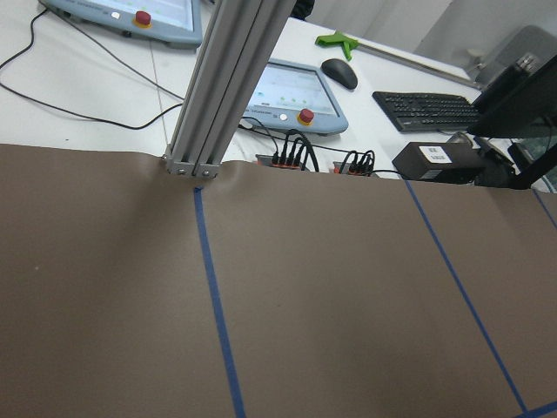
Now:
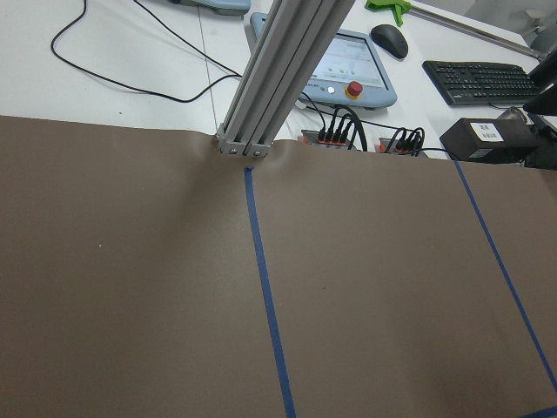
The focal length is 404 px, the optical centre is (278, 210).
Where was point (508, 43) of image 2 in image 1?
[452, 77]
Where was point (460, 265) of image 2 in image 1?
[415, 279]
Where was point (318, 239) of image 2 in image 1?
[270, 257]
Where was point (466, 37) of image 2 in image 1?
[413, 71]
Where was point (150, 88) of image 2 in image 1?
[99, 115]
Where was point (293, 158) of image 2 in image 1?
[244, 178]
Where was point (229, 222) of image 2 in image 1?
[177, 242]
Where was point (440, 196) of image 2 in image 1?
[392, 213]
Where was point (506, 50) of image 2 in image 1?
[451, 82]
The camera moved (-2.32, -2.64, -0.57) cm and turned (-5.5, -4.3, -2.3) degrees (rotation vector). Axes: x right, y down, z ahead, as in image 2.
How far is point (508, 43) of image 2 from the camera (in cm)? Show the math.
Same point in image 1: (452, 77)
Lens distortion: small
Without the rotation = (452, 77) rotated by (5.5, 4.3, 2.3) degrees = (503, 35)
Shift in y = 35 − 43 = -8 px, too small to triangulate
Depth ≈ 132.0 cm
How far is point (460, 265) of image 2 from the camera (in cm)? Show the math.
Same point in image 1: (415, 279)
Lens distortion: small
Without the rotation = (415, 279) rotated by (5.5, 4.3, 2.3) degrees = (446, 247)
Shift in y = 247 − 265 = -18 px
Pixels from centre = 247 − 210 = 37 px
Depth = (focal length × move down − pixels from centre × move ahead) ÷ shift = (404 × (-2.64) − 37 × (-0.57)) ÷ (-18) = (-1066.56 − (-21.09)) ÷ (-18) = -1045.47 ÷ (-18) = 58.1 cm
